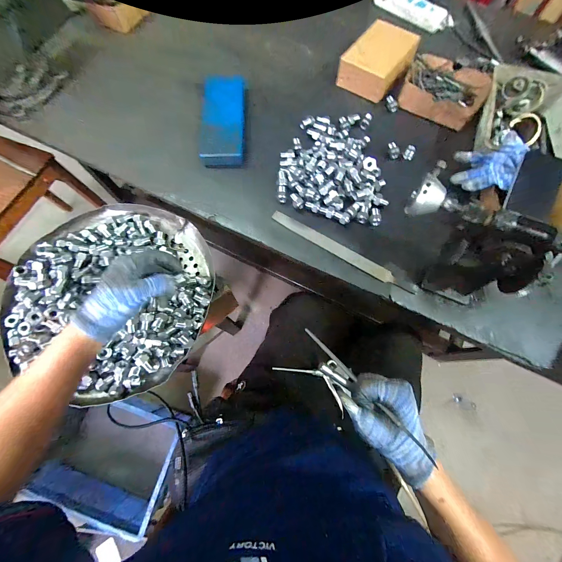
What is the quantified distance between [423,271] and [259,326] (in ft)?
2.33

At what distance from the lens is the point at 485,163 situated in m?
0.48

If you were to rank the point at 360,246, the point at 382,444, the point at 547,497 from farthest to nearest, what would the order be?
the point at 547,497 → the point at 360,246 → the point at 382,444

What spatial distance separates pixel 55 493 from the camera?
0.74 m

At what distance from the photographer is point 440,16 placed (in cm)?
66.5

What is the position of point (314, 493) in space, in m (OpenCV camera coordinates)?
(0.036, 0.231, 0.270)

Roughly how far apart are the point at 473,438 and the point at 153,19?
1.71m

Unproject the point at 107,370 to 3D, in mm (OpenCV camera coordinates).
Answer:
(-292, 150, 418)

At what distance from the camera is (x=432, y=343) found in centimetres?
88.9

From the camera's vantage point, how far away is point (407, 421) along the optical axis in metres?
0.26

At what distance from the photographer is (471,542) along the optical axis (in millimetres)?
258

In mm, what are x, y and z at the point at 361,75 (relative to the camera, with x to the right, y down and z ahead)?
(185, -471, 570)

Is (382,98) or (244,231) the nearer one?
(244,231)

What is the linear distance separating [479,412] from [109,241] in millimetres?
1294

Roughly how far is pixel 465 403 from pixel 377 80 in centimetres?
110.5

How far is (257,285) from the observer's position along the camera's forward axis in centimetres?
109.3

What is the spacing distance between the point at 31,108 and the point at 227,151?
506 mm

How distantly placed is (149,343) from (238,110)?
515mm

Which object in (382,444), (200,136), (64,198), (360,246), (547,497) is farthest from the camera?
(64,198)

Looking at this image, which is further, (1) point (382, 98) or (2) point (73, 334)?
(1) point (382, 98)

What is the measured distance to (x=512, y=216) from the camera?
0.30 meters

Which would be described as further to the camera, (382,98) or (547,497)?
(547,497)

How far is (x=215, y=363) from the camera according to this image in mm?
965
